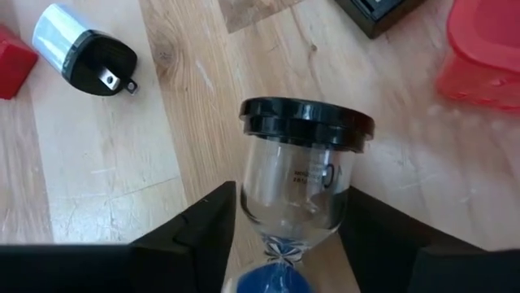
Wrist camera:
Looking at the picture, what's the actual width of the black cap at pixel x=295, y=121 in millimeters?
13 mm

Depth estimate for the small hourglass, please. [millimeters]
77 mm

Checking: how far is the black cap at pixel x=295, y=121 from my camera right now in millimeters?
77 mm

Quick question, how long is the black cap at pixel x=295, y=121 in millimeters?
44 mm

